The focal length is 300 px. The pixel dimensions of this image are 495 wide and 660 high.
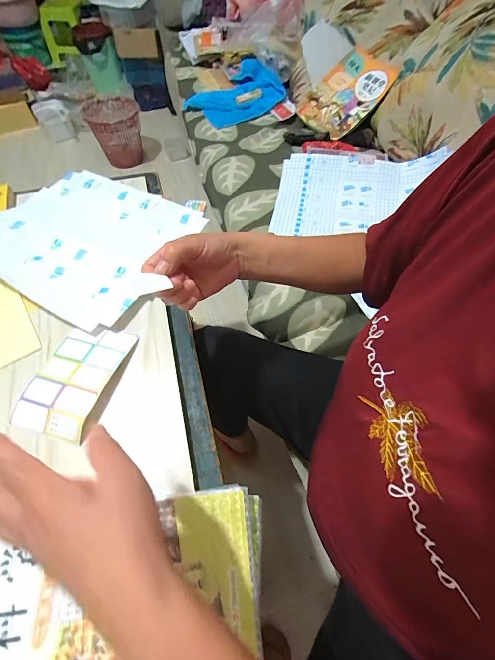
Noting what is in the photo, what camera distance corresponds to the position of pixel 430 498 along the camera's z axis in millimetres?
181

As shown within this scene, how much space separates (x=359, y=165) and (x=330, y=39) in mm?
613

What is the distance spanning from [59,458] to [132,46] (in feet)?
7.66

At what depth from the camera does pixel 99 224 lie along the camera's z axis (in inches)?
19.32

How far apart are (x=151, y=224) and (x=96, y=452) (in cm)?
39.6

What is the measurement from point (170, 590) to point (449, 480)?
16.4 centimetres

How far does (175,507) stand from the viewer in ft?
0.90

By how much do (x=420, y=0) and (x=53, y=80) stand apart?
7.094ft

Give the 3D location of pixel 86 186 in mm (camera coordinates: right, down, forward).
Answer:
(-292, -260, 543)

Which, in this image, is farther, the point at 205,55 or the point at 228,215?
the point at 205,55

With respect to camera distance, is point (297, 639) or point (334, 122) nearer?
point (297, 639)

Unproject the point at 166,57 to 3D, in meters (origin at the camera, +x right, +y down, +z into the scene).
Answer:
(-0.392, -1.320, 1.454)

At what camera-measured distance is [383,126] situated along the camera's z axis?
0.85 meters

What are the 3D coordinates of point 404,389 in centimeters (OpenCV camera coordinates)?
(11.9, 4.5, 22.7)

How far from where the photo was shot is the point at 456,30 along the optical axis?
727 millimetres

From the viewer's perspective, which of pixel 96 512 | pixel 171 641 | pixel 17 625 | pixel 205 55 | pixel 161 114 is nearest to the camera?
pixel 171 641

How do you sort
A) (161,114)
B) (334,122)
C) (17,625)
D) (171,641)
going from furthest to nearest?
(161,114) → (334,122) → (17,625) → (171,641)

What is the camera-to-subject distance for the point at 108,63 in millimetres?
1833

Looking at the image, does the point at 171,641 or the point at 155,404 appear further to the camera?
the point at 155,404

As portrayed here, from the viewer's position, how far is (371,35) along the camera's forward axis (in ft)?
3.20

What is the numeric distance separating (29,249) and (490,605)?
589 millimetres

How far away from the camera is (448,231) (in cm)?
23.1

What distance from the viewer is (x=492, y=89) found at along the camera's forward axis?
0.63 m
